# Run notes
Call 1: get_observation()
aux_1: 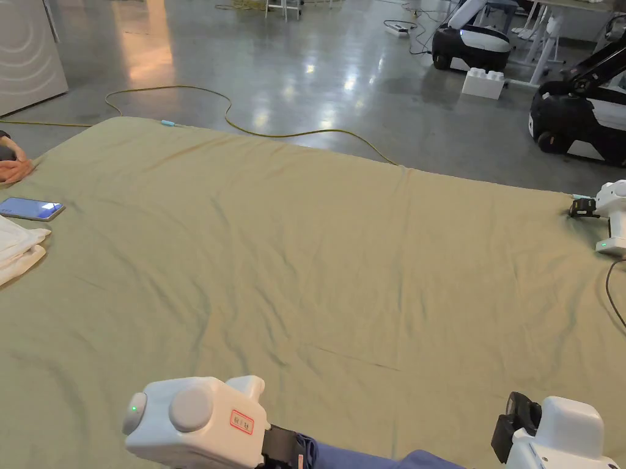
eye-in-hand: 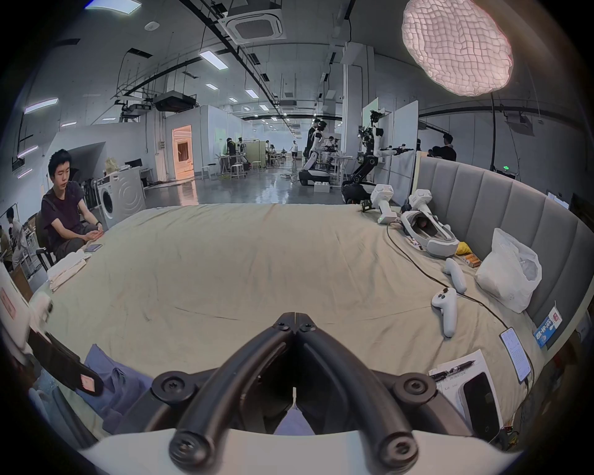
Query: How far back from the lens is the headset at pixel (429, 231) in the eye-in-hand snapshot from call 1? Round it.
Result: It's about 2 ft away.
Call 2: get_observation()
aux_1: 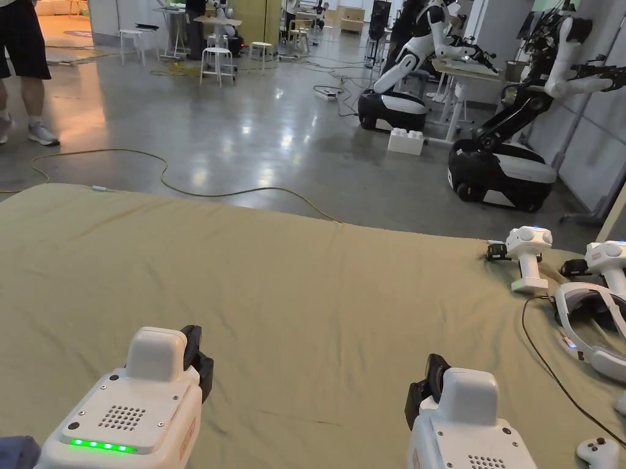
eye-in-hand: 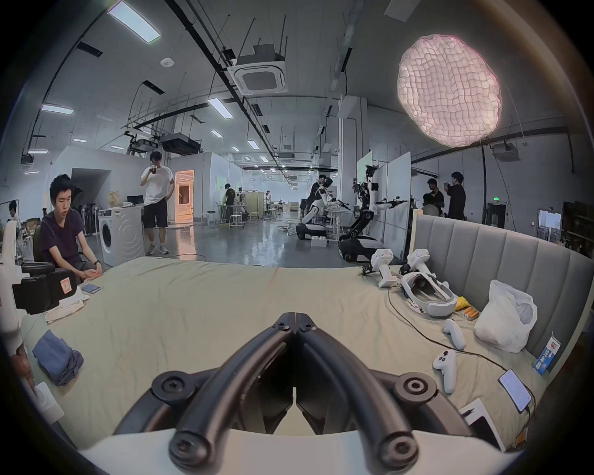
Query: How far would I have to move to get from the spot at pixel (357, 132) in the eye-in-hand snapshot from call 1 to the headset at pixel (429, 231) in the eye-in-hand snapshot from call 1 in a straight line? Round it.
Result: It comes to 18 ft.
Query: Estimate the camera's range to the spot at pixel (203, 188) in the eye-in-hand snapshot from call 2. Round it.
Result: It's roughly 20 ft from the lens.
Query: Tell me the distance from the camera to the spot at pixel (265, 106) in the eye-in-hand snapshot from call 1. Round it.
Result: The depth is 19 ft.
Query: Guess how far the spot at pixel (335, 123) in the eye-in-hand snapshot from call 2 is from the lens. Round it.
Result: Depth: 19 ft.
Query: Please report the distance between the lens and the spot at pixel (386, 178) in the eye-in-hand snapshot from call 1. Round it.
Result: Maybe 10 ft.
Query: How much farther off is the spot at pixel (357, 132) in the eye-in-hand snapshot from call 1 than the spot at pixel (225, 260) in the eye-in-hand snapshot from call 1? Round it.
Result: My estimate is 14 ft.
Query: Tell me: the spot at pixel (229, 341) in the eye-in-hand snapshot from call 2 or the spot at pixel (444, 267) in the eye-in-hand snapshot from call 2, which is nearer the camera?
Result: The spot at pixel (229, 341) in the eye-in-hand snapshot from call 2 is closest.
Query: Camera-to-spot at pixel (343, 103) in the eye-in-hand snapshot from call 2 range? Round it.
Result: Maybe 11 ft.
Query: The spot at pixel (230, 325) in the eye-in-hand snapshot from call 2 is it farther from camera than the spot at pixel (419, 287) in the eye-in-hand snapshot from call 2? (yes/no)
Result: No
